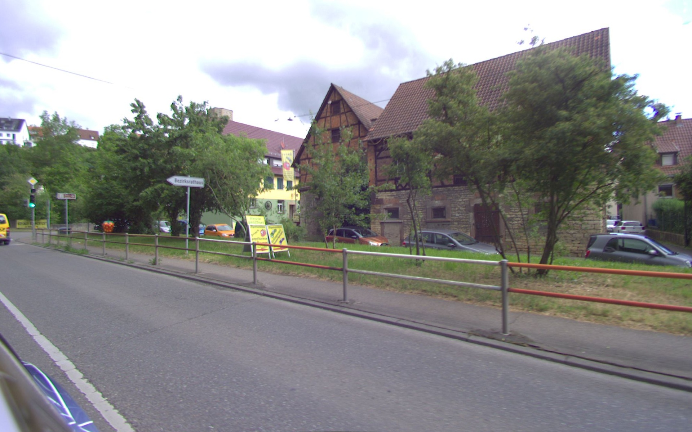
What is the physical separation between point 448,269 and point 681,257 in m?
6.59

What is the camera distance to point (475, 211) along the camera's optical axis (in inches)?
745

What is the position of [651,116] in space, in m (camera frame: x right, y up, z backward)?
(4.24, 1.30, -4.89)

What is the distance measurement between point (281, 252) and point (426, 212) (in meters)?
11.2

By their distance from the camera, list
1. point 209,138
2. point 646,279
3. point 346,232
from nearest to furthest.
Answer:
point 646,279
point 209,138
point 346,232

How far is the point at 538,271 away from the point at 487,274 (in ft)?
3.30

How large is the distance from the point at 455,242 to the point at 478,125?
731 cm

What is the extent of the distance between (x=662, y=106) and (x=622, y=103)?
22.0 inches

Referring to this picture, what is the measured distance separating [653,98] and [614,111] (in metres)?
0.55

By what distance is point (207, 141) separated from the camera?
15.3 meters

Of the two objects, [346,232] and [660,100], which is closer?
[660,100]

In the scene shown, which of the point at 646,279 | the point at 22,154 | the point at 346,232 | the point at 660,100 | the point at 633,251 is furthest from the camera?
the point at 22,154

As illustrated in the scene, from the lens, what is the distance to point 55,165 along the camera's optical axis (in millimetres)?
51739

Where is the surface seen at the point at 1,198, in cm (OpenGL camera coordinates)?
(-4194, 197, -4449)

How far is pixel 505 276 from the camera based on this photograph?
737 centimetres

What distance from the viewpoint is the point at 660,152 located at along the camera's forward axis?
195 inches

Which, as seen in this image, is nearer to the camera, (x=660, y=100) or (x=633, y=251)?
(x=660, y=100)

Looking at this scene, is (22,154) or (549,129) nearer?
(549,129)

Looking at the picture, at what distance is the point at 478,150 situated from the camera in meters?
6.49

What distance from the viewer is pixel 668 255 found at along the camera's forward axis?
9.71 metres

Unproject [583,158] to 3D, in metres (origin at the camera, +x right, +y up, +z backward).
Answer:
(3.85, 0.86, -5.71)

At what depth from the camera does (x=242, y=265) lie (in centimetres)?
998

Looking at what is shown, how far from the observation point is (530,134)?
6740 millimetres
